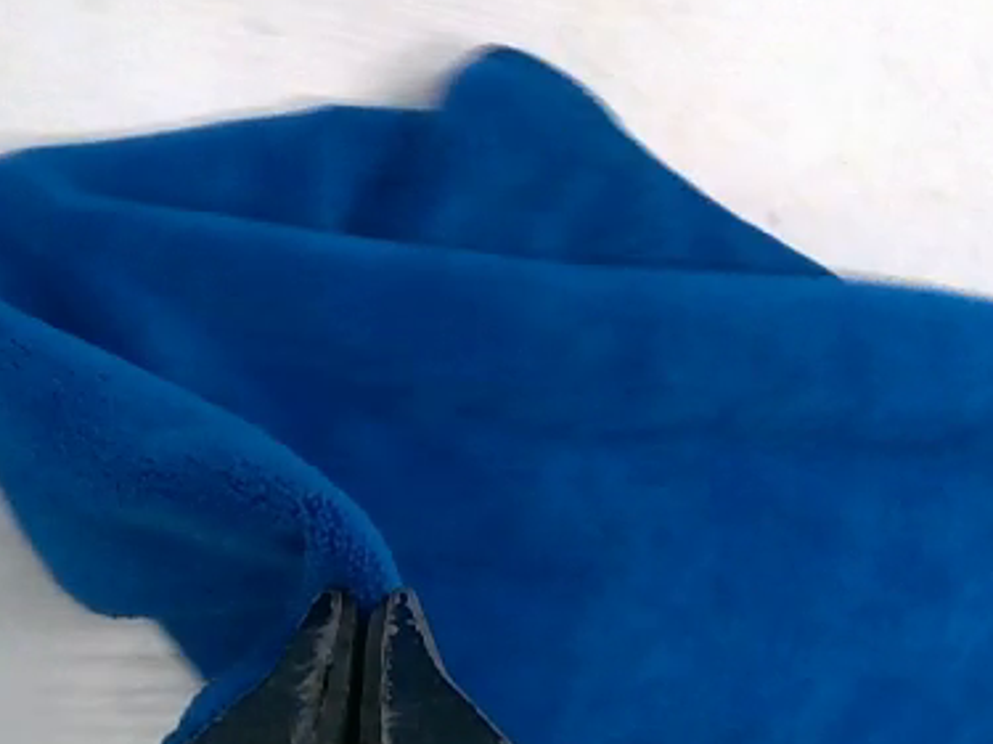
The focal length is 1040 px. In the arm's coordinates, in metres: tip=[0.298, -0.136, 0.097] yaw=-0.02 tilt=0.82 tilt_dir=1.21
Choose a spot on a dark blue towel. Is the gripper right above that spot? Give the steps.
Dark blue towel: at (679, 424)
Where the gripper would land: (322, 563)
Offset right in the image ≈ 0.104 m
Offset up in the image ≈ 0.018 m
Image right, in the arm's axes = (cos(yaw), sin(yaw)) = (cos(-0.02), sin(-0.02)) = (1.000, -0.020)
Image up, in the arm's axes = (-sin(yaw), cos(yaw)) = (0.020, 1.000)
Move = offset right * image right + offset up * image up = 0.104 * (1.000, -0.020) + 0.018 * (0.020, 1.000) = (0.104, 0.016) m
Goal = tip + move = (0.298, -0.136) + (0.104, 0.016) = (0.402, -0.120) m
Length of the move = sqrt(0.104^2 + 0.016^2) = 0.105 m
Lined up (within 0.02 m)? 0.105 >= 0.02, so no
